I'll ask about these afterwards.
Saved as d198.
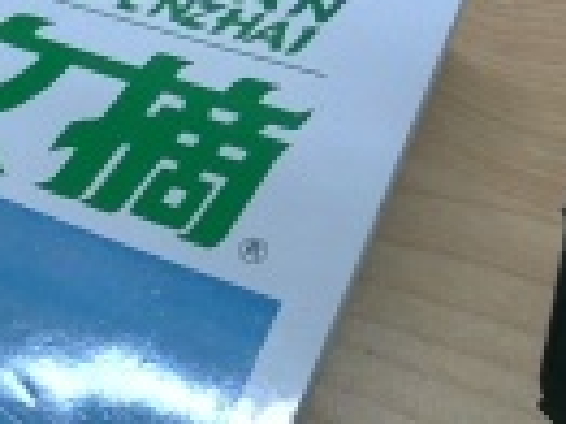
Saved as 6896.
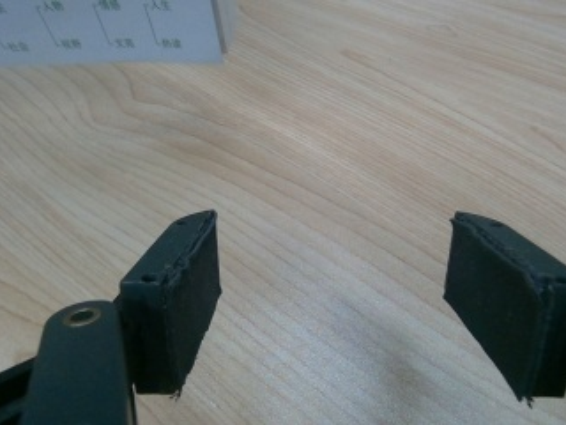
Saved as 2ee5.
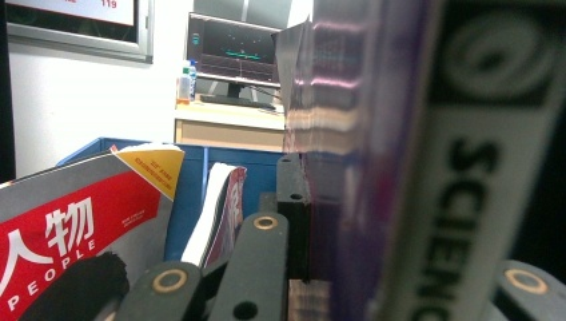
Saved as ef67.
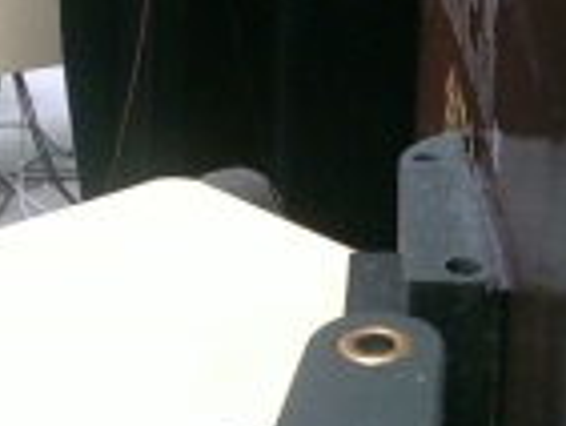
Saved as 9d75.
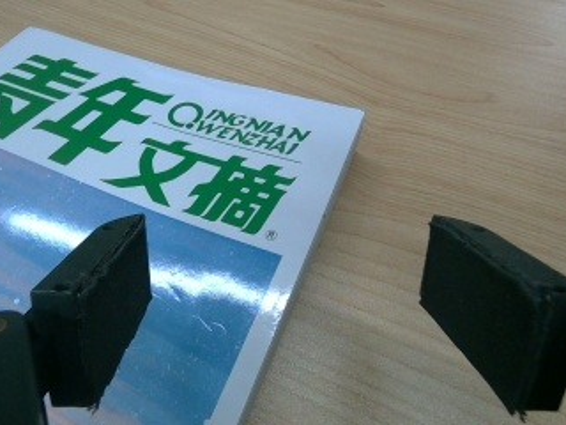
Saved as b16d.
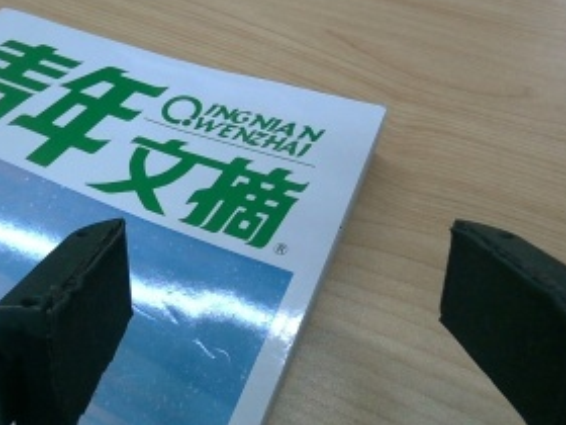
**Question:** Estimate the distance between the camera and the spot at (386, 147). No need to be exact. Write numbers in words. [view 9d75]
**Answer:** one hundred eighty-three millimetres

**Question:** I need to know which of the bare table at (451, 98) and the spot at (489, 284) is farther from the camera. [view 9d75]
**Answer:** the bare table at (451, 98)

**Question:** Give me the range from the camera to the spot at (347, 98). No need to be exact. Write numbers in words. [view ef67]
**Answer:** one thousand five hundred twenty-eight millimetres

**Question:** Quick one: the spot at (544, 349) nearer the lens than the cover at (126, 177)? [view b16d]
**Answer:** yes

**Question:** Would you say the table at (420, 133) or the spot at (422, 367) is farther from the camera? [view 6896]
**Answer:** the table at (420, 133)

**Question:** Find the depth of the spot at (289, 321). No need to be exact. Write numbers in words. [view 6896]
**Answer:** one hundred forty-four millimetres

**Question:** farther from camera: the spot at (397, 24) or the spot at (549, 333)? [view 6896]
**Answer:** the spot at (397, 24)

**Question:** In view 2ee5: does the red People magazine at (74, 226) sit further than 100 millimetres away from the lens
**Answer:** yes

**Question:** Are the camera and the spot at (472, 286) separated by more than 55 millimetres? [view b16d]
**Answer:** yes

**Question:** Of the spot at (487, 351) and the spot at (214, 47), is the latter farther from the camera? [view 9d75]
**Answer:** yes

